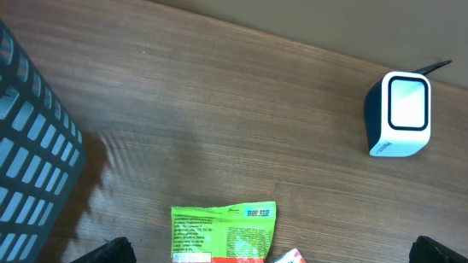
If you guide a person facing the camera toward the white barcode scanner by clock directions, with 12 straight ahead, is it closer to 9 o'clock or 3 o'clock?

9 o'clock.

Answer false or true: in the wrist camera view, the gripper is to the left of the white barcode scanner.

True.

